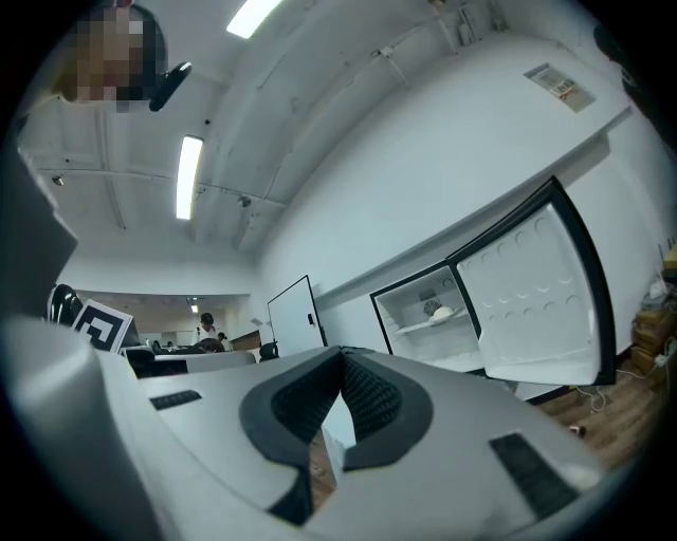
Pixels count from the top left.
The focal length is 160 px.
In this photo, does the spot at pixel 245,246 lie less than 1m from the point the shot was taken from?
No.

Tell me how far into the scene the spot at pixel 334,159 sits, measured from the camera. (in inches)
64.6in.

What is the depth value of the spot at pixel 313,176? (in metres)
1.900m.

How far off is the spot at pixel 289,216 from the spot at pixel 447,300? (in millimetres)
2236mm.

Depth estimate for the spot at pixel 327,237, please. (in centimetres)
165.2cm.

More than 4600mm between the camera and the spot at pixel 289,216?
No.

